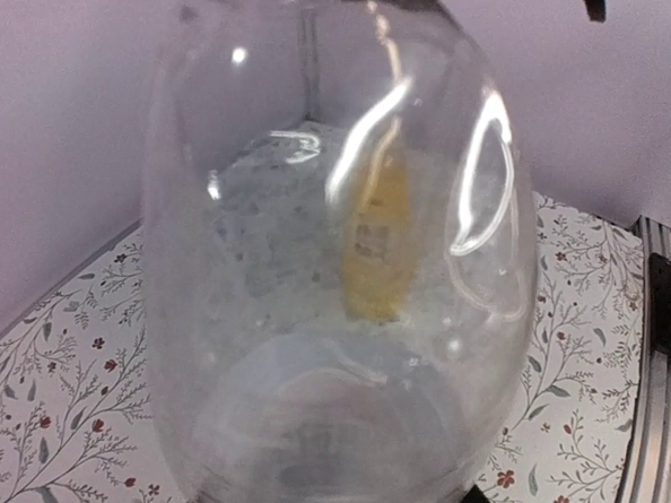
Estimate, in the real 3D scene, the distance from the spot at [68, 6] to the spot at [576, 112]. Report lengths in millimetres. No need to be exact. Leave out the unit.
768

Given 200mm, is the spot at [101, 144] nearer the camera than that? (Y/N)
N

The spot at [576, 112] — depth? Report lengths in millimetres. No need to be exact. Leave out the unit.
531

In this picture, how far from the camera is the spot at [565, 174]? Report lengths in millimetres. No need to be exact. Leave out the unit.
606

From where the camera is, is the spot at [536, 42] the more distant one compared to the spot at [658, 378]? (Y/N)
Y

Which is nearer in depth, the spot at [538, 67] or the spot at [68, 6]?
spot at [68, 6]

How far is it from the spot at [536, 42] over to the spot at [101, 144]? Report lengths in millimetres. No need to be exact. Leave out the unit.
685

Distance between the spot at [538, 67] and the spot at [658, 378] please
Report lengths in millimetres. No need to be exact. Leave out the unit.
498

